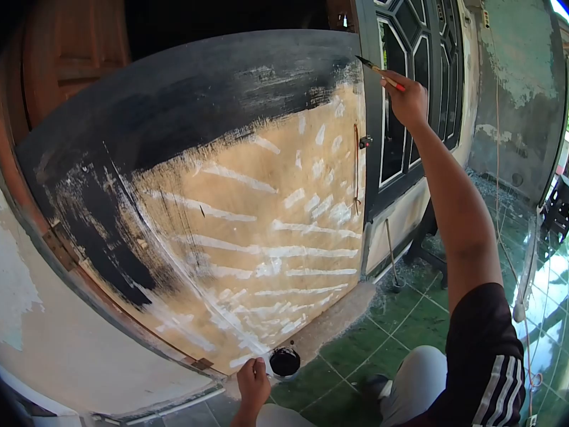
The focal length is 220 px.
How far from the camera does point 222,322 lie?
1.986 feet

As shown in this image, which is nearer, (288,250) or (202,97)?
(202,97)

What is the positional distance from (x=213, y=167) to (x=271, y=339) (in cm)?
77.5

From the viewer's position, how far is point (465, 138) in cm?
143.8

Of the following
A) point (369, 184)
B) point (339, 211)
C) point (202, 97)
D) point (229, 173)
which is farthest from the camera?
point (369, 184)

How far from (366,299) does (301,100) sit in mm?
1014

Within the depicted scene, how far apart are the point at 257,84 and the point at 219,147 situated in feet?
0.464

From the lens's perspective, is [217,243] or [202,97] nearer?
[202,97]

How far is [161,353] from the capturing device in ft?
1.646

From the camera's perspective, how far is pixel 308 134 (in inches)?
19.07

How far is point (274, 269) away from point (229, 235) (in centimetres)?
20.5

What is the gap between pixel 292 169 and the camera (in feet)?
1.668

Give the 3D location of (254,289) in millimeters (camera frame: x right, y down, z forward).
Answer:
(-91, 226, 627)

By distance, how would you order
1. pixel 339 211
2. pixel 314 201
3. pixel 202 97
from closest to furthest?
pixel 202 97, pixel 314 201, pixel 339 211

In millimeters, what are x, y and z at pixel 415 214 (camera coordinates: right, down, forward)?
(797, 3, 1169)

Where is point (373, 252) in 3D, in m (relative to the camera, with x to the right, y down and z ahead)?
(0.441, 0.195, 1.011)

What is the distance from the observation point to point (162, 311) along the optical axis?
457 mm

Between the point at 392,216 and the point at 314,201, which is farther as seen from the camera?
the point at 392,216

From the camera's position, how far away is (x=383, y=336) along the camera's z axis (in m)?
0.873

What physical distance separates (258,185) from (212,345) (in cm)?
57.1

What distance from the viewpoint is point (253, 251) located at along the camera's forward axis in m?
0.552

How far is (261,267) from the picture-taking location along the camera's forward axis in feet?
1.956

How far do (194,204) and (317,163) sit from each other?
12.38 inches
